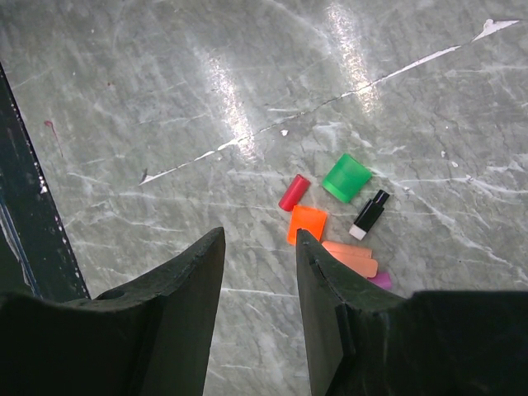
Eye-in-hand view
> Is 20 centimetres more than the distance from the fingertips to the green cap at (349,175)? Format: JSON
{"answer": true}
